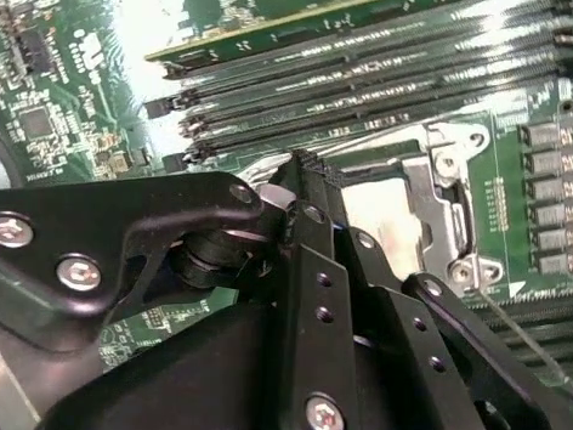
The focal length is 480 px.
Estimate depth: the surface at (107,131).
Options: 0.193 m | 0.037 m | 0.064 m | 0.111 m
0.193 m
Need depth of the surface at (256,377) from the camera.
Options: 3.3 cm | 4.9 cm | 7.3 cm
7.3 cm
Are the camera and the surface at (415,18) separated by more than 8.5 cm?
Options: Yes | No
Yes
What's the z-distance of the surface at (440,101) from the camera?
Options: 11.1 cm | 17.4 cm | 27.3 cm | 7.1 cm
17.4 cm
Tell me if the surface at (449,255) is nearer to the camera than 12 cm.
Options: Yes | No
No
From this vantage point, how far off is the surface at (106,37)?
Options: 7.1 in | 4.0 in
7.1 in
